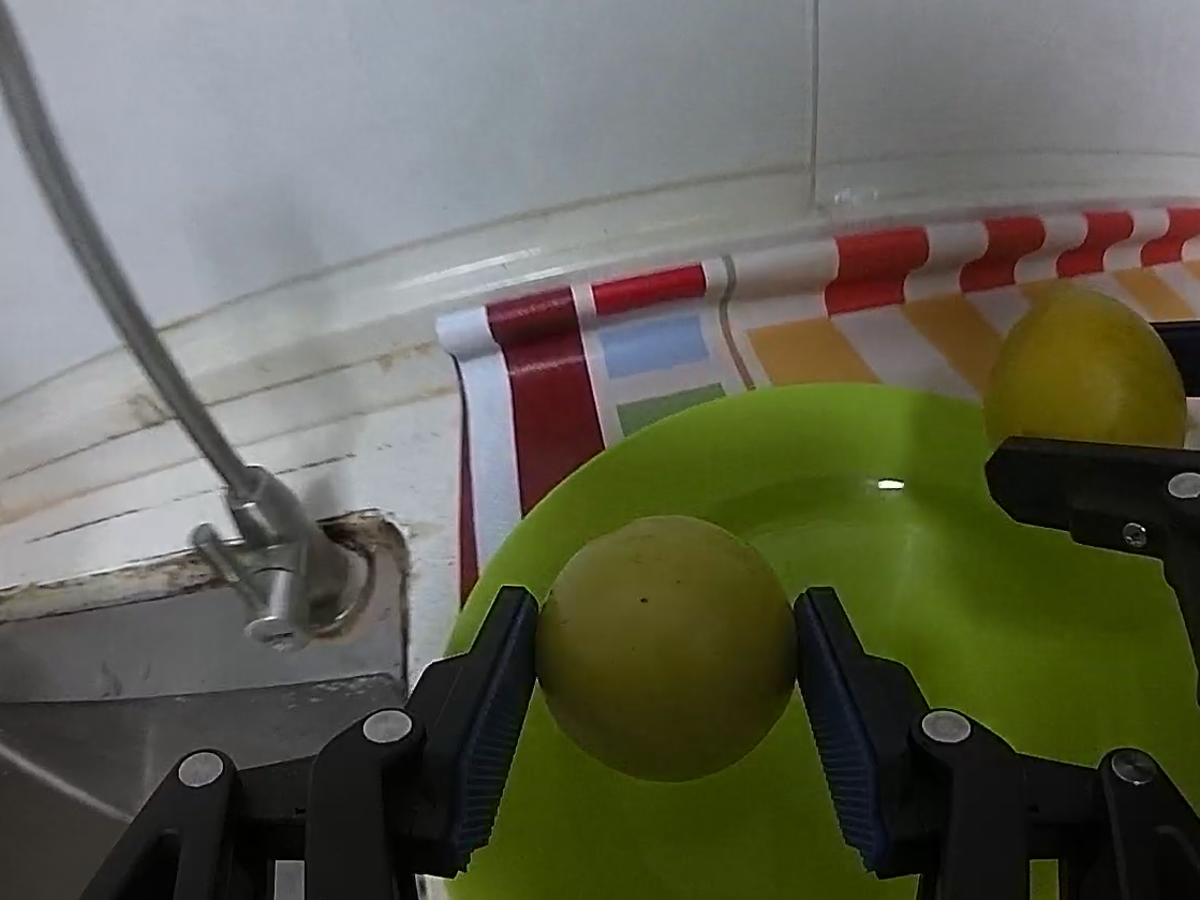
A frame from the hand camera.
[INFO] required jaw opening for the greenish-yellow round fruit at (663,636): 0.044 m
